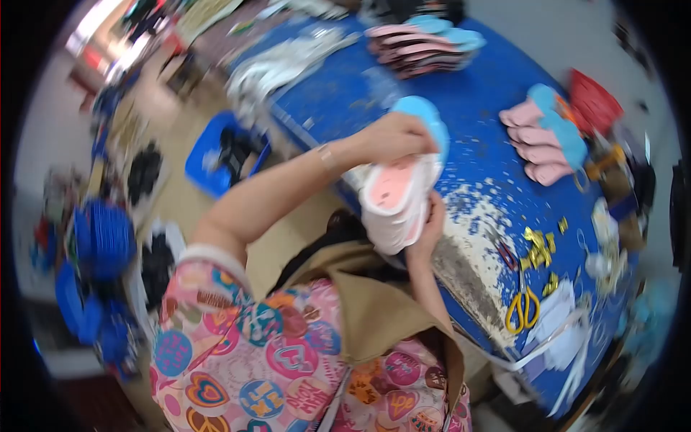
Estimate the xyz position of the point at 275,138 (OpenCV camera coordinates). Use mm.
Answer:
(-279, -291, 763)

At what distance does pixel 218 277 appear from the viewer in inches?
7.19

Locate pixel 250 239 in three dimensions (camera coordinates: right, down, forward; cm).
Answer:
(-13.6, 3.2, 27.9)

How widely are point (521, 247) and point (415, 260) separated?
0.927 ft

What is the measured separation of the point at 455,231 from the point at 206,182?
1377 mm

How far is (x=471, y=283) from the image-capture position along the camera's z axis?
1.278ft

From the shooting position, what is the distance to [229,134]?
123.0cm

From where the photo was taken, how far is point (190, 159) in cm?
112.7

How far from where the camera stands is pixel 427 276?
365 mm

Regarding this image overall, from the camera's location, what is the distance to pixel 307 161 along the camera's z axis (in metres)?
0.255

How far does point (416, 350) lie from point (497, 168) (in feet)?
1.448

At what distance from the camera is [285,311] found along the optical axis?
186 millimetres

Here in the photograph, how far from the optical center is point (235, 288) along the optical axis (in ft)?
0.622

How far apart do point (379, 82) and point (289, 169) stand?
413 millimetres

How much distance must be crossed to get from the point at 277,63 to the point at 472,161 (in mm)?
595

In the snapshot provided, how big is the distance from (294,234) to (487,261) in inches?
37.58

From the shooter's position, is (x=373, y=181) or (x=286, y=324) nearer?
(x=286, y=324)

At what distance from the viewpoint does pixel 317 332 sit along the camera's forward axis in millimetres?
190

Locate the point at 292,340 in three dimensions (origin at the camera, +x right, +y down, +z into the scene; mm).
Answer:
(-51, 110, 169)
